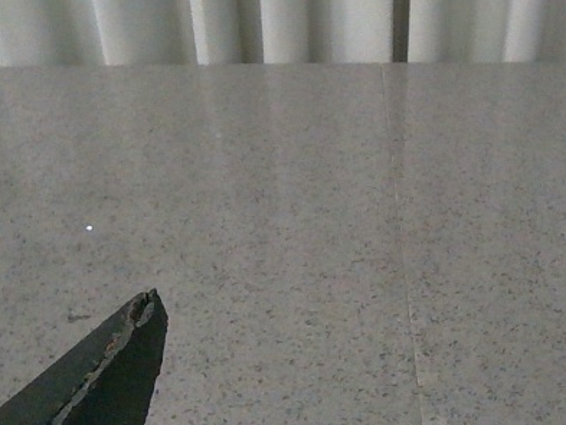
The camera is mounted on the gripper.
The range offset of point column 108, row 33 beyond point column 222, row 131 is 6.7 in.
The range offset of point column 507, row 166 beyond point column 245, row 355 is 5.7 in.
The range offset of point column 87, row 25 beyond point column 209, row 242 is 13.5 in.
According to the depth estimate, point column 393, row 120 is 21.1 in from the camera.
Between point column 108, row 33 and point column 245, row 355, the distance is 20.9 in.
